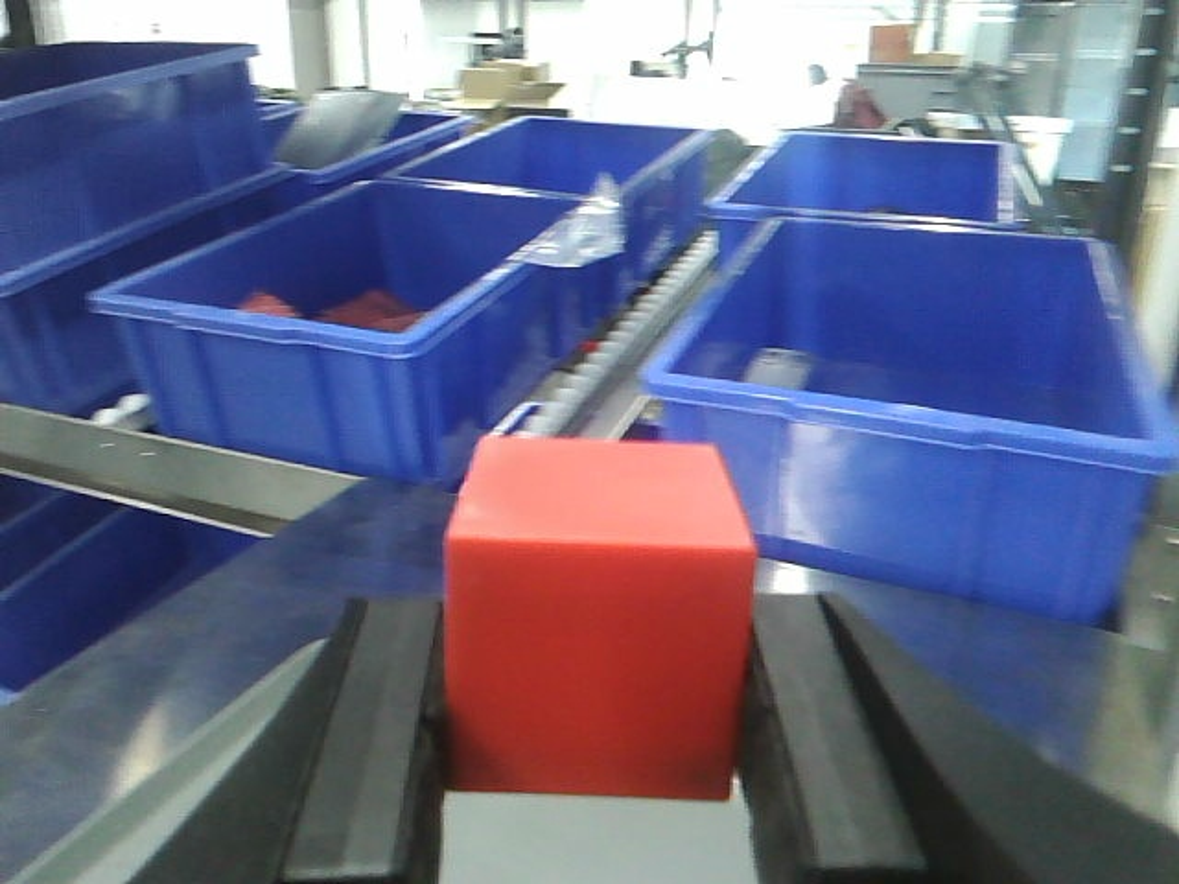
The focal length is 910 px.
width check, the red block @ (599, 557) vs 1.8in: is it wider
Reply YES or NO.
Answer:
NO
